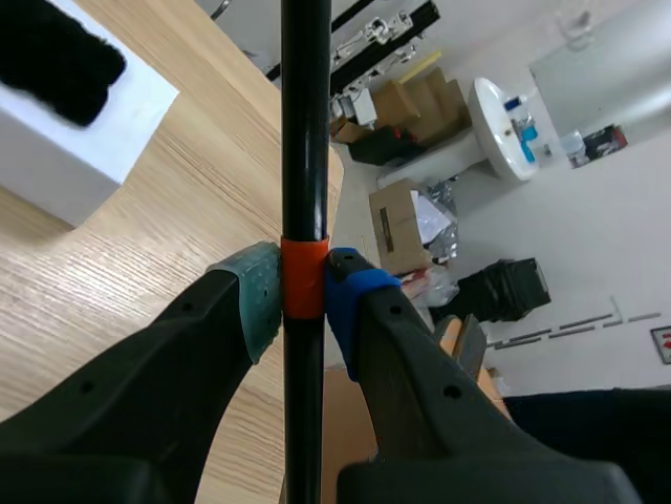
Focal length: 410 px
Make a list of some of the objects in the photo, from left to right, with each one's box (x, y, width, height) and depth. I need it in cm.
- black fuzzy object: [0, 0, 126, 127]; 24.0 cm
- white box: [0, 0, 178, 226]; 25.7 cm
- cardboard box: [329, 118, 42, 26]; 202.6 cm
- cardboard box: [369, 180, 63, 95]; 203.8 cm
- cardboard box: [372, 81, 48, 48]; 210.7 cm
- clear plastic bag: [402, 265, 56, 43]; 200.0 cm
- cardboard box: [406, 68, 62, 78]; 219.9 cm
- black trash bin: [430, 258, 121, 64]; 206.6 cm
- white sink: [468, 78, 70, 103]; 196.6 cm
- mirror: [531, 0, 140, 167]; 201.5 cm

